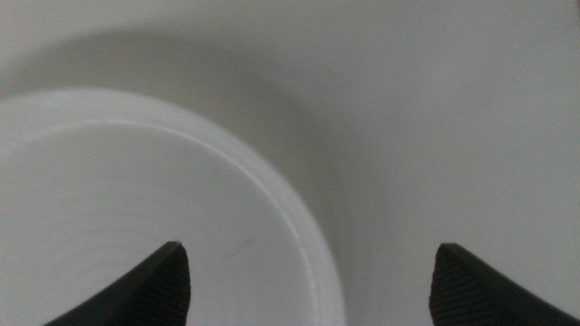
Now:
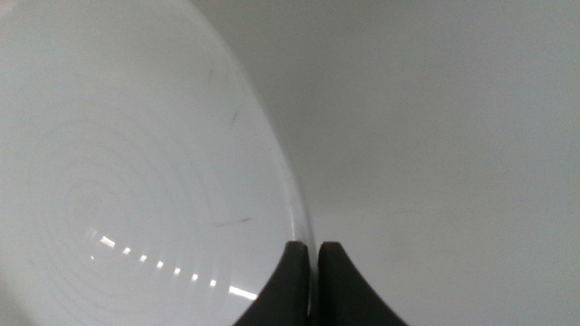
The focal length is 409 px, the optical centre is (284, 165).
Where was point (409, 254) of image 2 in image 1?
[248, 257]
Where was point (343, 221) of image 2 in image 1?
[164, 225]
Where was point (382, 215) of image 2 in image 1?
[211, 213]
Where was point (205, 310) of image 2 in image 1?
out of view
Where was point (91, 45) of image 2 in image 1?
out of view
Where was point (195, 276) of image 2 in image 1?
out of view
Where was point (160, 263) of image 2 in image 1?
out of view
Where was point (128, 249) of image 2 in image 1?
out of view
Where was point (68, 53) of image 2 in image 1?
out of view
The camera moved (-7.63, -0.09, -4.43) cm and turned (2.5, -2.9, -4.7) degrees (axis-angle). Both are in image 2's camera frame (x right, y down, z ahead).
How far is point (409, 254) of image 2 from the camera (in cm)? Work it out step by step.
In image 1: (248, 257)
Lens distortion: small
With the camera's turn undone = (248, 257) rotated by (-2.5, 2.9, 4.7) degrees = (260, 273)
Shift in x = 260 - 409 = -149 px
Pixels from centre = 260 - 284 = -24 px
Depth = (focal length * move right - pixels from centre * move ahead) / shift = (409 * (-7.63) - (-24) * (-4.43)) / (-149) = (-3120.67 - 106.32) / (-149) = -3226.99 / (-149) = 21.7 cm
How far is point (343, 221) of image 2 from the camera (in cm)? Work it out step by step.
In image 1: (164, 225)
Lens distortion: small
With the camera's turn undone = (164, 225) rotated by (-2.5, 2.9, 4.7) degrees = (180, 233)
Shift in x = 180 - 343 = -163 px
Pixels from centre = 180 - 284 = -104 px
Depth = (focal length * move right - pixels from centre * move ahead) / shift = (409 * (-7.63) - (-104) * (-4.43)) / (-163) = (-3120.67 - 460.72) / (-163) = -3581.39 / (-163) = 22.0 cm
